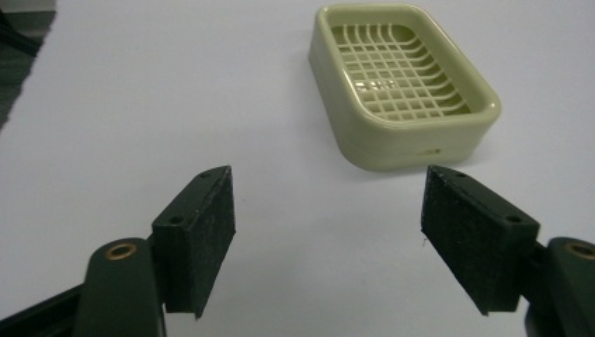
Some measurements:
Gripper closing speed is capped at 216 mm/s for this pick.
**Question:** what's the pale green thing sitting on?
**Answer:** The pale green container is on a plain white flat surface.

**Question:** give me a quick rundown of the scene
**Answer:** A pale green, rounded rectangular container with a grid-like inside sits on a plain white surface, toward the upper right. Two black gripper fingers come in from the lower left and lower right with nothing held between them. There's a dark area at the top left corner, past the edge of the surface.

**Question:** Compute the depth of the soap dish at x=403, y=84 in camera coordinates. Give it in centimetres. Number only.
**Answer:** 19.9

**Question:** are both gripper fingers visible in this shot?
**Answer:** Yes, both are visible.

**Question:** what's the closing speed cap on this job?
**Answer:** 216 mm/s

